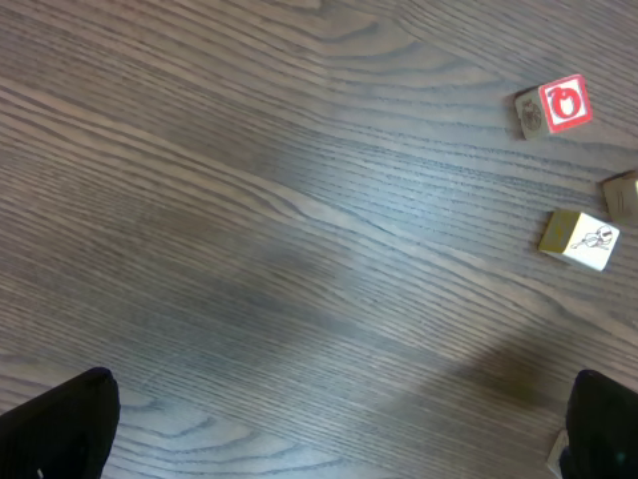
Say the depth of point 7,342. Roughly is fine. 28 centimetres
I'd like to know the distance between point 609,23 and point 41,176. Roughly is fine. 39 centimetres
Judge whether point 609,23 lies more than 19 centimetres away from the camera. Yes
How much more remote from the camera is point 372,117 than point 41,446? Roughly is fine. 21 centimetres
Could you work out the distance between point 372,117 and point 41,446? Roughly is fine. 25 centimetres
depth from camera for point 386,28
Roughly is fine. 28 centimetres
